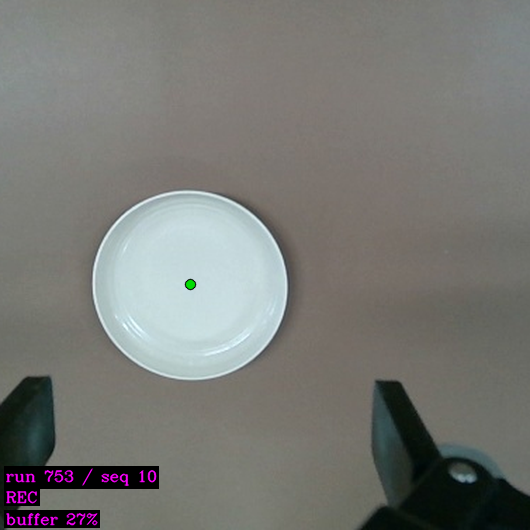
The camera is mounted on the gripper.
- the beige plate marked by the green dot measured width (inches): 7.9
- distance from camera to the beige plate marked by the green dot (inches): 22.5
